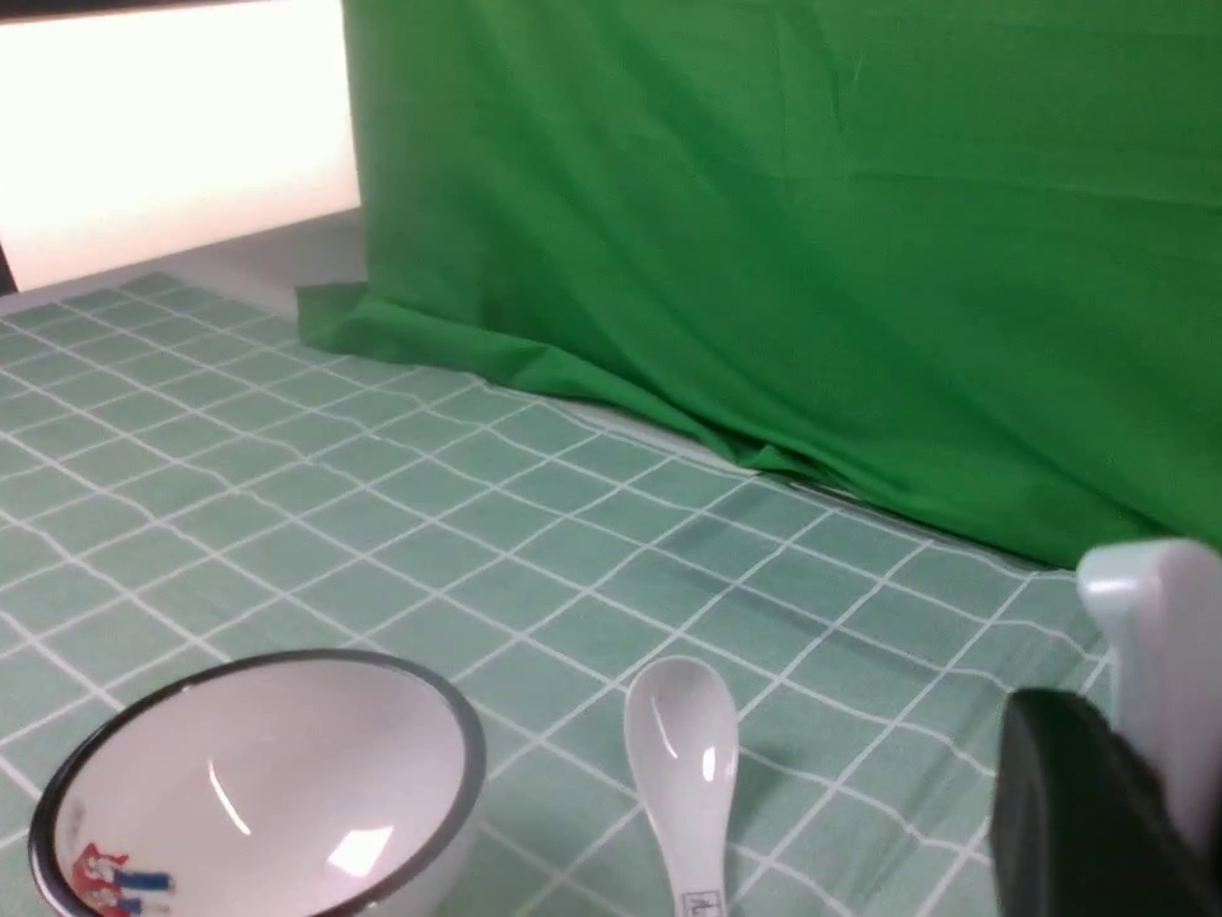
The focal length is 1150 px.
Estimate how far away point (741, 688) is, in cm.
42.2
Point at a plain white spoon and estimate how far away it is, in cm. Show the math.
Pixel: (679, 702)
Opposite edges: (637, 786), (733, 786)
Span in pixels = 733 - 637 = 96 px
Physical span ~ 3.1 cm
Distance = focal length * physical span / span in pixels = 1150 * 3.1 / 96 = 37.1 cm
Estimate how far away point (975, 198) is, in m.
0.47
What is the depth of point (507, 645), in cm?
44.7
